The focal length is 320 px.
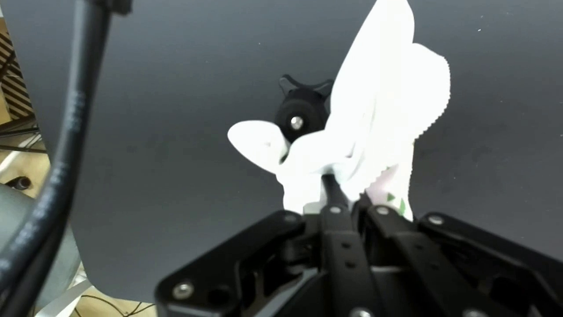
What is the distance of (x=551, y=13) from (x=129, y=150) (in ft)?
1.782

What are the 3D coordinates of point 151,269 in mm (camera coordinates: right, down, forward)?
(-237, 198, 581)

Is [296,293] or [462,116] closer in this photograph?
[296,293]

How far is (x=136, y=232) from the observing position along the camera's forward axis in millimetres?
550

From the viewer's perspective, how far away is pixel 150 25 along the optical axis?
0.400 m

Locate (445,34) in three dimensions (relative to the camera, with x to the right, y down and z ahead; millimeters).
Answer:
(177, -137, 353)

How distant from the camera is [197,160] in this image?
0.471m

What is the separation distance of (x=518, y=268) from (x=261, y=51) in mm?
352

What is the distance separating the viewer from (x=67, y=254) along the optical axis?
1079mm

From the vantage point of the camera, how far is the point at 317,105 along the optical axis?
0.563ft

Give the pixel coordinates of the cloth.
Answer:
(382,101)

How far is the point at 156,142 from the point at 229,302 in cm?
42.4

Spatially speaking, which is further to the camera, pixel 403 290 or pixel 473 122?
pixel 473 122

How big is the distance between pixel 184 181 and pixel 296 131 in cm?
35.7

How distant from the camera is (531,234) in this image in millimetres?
437

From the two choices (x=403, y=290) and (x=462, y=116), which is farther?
(x=462, y=116)

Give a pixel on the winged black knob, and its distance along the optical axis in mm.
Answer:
(303, 107), 167 mm

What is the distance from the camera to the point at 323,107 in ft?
0.584

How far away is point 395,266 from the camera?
10.1 centimetres
